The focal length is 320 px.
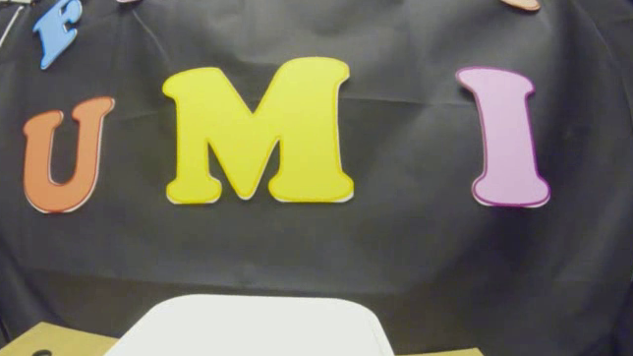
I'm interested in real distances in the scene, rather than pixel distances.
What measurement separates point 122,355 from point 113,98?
62.0cm

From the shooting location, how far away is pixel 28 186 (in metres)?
0.538

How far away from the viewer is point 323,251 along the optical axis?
53.5 cm

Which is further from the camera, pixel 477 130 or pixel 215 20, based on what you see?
pixel 215 20

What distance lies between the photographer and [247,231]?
543 mm

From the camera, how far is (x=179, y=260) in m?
0.538

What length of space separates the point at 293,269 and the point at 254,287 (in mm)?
85

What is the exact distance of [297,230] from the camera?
541 mm

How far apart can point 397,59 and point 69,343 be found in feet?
3.240

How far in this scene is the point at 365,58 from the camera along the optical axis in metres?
0.546

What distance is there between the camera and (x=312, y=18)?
557 millimetres

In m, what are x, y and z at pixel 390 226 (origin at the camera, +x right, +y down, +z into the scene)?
(0.129, 0.090, 0.526)

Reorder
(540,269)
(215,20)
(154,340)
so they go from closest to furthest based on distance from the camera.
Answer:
(154,340) < (540,269) < (215,20)

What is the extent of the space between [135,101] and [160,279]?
42.7 cm

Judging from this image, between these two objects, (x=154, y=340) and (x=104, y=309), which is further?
(x=104, y=309)

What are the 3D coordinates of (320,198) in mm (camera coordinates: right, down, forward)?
(8, 39, 541)

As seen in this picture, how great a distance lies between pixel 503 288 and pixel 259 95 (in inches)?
24.39

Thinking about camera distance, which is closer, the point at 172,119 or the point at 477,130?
the point at 477,130

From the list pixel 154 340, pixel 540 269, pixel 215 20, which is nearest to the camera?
pixel 154 340

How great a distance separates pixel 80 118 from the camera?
0.563 metres

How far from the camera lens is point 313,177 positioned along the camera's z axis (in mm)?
542

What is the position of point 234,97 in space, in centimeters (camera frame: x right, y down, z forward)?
(-14.2, -17.3, 54.9)

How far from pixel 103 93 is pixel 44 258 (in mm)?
472
